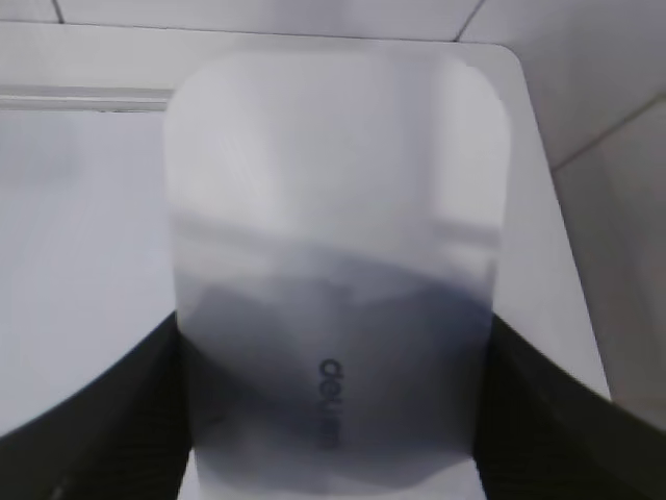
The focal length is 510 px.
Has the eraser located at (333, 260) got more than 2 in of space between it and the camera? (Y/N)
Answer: Y
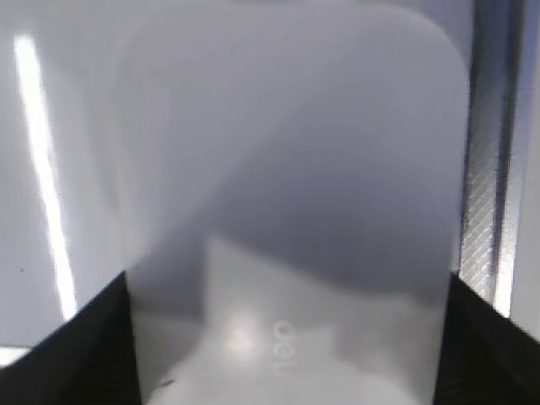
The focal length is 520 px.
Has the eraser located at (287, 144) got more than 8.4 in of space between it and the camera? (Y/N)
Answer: N
